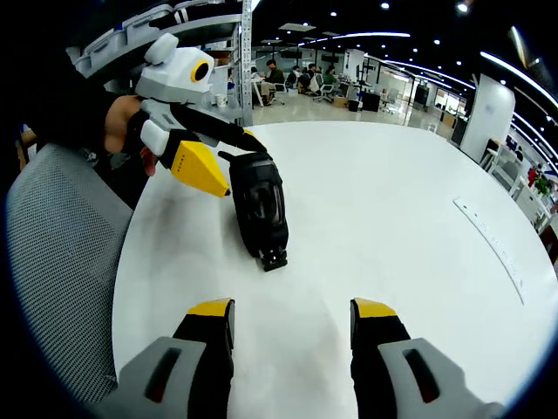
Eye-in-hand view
Input: Estimate the distance from the camera to the point at (429, 180). Round it.
Output: 32 centimetres
Input: How far into the scene is the point at (317, 168), counting from the camera? Round it.
Output: 32 centimetres
Input: So how much further back is the point at (302, 150) than the point at (325, 214), then? Round it.
Output: 13 centimetres
